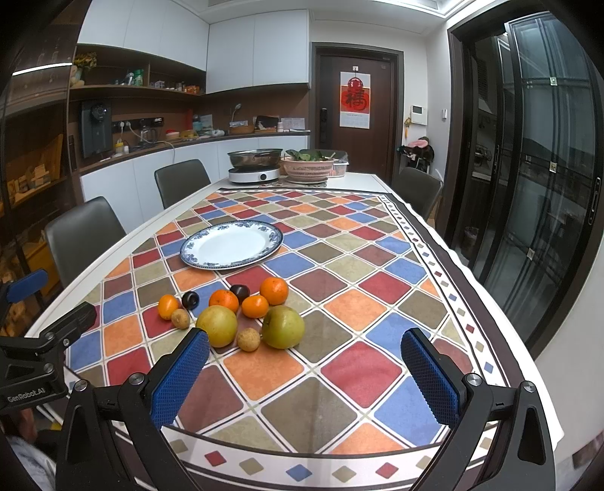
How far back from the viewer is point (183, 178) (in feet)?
3.386

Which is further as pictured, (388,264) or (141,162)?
(141,162)

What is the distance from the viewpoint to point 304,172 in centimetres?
93.5

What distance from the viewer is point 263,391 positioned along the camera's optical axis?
207mm

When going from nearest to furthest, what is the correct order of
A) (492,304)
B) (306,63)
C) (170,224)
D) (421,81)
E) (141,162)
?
(492,304), (170,224), (141,162), (306,63), (421,81)

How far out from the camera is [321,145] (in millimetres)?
2372

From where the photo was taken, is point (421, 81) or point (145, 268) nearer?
point (145, 268)

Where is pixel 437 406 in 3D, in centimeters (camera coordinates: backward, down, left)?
(-6.4, 5.5, -4.9)

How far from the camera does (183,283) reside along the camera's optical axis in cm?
36.0

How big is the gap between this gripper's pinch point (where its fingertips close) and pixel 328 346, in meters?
0.150

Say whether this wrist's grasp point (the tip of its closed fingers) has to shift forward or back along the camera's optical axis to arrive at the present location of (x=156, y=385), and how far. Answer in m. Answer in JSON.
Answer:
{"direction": "back", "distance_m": 0.069}

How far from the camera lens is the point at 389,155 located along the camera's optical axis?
7.617 ft

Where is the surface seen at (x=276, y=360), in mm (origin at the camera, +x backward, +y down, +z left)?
(-243, 111, 32)

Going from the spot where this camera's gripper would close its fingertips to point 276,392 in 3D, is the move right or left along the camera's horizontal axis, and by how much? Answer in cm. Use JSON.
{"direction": "left", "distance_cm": 3.1}

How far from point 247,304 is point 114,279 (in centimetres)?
32.8

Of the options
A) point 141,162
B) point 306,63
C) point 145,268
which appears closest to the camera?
point 145,268

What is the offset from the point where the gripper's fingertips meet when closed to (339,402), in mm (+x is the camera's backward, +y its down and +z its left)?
(-68, 103, -33)

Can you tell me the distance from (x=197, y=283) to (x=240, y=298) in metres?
0.106

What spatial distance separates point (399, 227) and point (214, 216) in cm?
52.4

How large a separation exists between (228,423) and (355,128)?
2.694m

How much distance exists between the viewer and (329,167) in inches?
37.26

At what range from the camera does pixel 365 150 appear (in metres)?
2.350

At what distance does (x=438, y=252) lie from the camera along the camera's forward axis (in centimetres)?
46.8

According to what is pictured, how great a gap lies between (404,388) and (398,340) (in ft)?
0.236

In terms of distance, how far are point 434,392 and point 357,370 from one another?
0.176m

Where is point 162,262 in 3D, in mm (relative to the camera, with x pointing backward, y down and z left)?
(-420, 4, 298)
